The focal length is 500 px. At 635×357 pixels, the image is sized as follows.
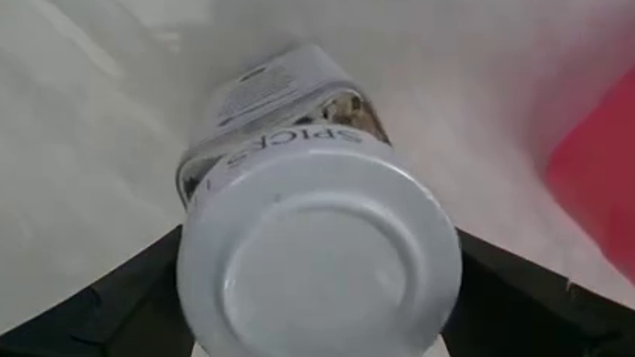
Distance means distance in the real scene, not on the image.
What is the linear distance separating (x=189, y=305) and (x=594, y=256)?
19.3 cm

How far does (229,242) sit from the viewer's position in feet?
0.26

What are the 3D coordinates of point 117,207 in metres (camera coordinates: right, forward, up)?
(-0.078, 0.188, -0.011)

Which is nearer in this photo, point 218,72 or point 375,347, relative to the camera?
point 375,347

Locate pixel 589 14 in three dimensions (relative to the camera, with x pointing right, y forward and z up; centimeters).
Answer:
(9.5, 18.1, 5.8)

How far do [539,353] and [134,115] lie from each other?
15.0 centimetres

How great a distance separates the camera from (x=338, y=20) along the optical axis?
17.2cm

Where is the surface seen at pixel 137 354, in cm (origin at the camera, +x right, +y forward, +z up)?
(-2.4, 6.6, -2.4)

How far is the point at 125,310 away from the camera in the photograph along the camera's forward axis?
6.5 centimetres

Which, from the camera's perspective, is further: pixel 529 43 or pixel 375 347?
pixel 529 43

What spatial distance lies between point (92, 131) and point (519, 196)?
0.17 m

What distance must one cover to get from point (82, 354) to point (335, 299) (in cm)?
4.2

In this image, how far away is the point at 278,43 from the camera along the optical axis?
0.566ft

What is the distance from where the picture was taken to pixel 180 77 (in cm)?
17.3

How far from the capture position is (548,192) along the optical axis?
0.674 feet

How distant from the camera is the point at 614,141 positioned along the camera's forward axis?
7.00 inches

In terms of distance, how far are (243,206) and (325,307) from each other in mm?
22

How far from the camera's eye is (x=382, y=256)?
0.08 meters

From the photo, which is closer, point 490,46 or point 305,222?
point 305,222

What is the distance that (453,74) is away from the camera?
18.4cm

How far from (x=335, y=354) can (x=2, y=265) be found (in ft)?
0.55
